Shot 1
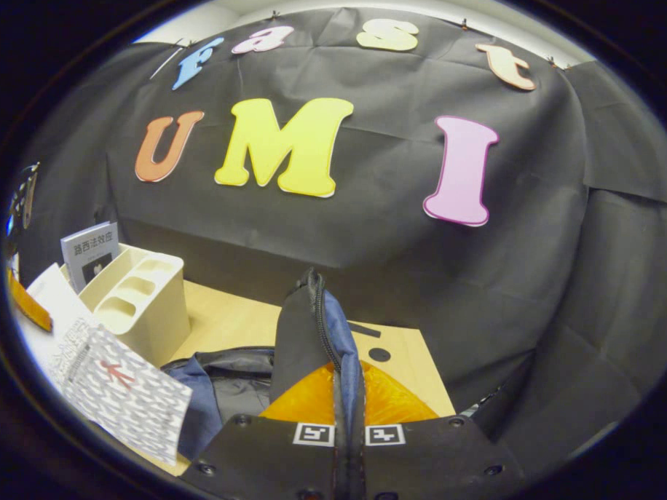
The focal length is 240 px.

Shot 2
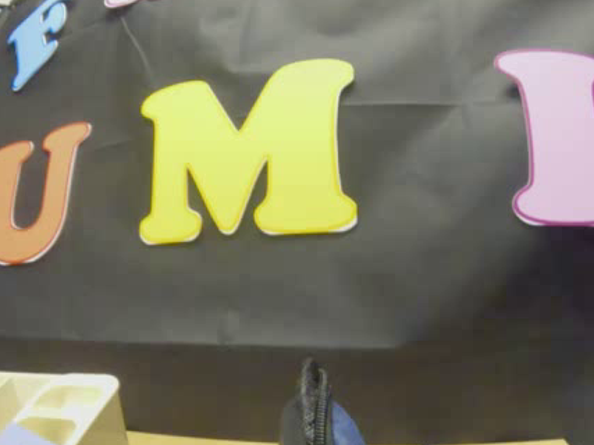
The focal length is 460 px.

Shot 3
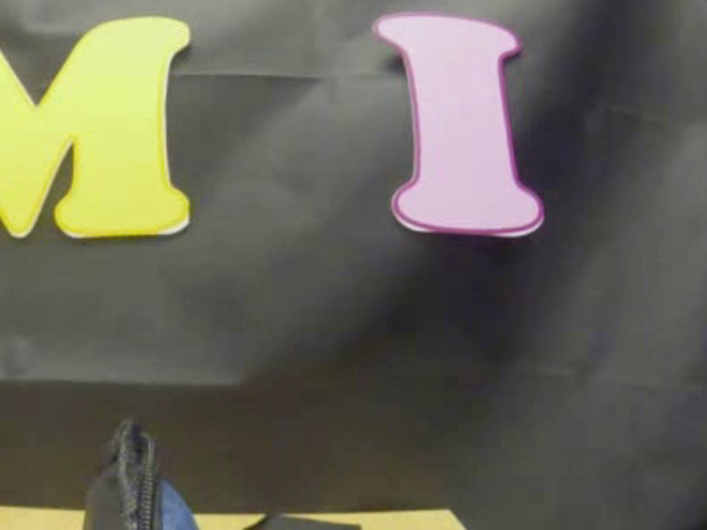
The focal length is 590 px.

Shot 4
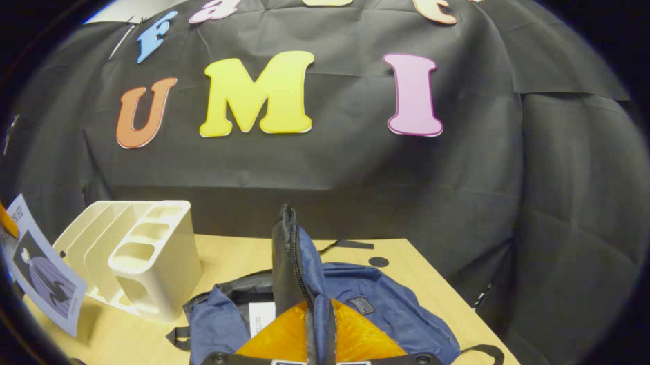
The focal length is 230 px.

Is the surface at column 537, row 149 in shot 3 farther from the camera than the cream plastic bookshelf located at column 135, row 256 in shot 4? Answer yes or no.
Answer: Yes
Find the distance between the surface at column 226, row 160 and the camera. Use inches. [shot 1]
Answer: 23.7
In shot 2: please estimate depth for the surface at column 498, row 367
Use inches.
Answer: 21.8
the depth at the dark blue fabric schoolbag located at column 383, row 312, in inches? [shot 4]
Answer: 11.9
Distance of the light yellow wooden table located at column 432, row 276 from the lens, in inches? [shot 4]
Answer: 18.8
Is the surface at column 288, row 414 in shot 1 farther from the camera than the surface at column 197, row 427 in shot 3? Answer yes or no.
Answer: No
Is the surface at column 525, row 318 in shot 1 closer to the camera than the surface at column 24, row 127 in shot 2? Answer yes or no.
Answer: Yes
